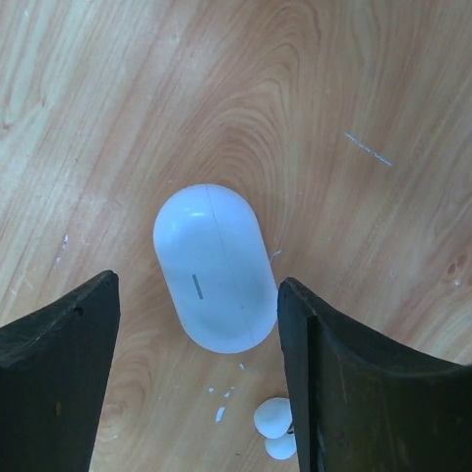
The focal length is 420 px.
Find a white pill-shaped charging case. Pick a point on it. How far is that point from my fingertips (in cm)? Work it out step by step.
Where the fingertips would meet: pixel (197, 284), depth ≈ 14.9 cm
White pill-shaped charging case: pixel (210, 251), depth ≈ 15.0 cm
Ahead = object depth - fingertip depth = 15.0 - 14.9 = 0.1 cm
Right of the fingertips ≈ 0.5 cm
Down from the fingertips ≈ -1.2 cm
Straight-line distance = √(ahead² + right² + down²) = √(0.1² + 0.5² + (-1.2)²) = 1.3 cm
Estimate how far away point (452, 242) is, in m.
0.173
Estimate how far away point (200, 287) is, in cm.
15.3
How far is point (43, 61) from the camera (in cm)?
15.7
